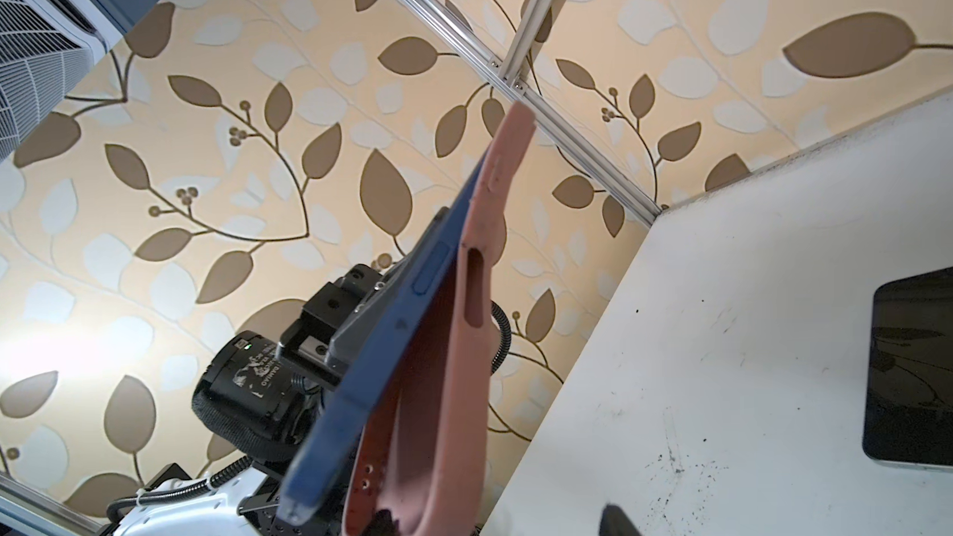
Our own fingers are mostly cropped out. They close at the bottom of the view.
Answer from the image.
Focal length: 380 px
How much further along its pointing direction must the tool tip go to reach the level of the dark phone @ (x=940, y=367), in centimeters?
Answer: 15.1
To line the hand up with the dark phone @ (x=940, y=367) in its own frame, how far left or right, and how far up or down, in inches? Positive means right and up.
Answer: [11.9, -2.5]
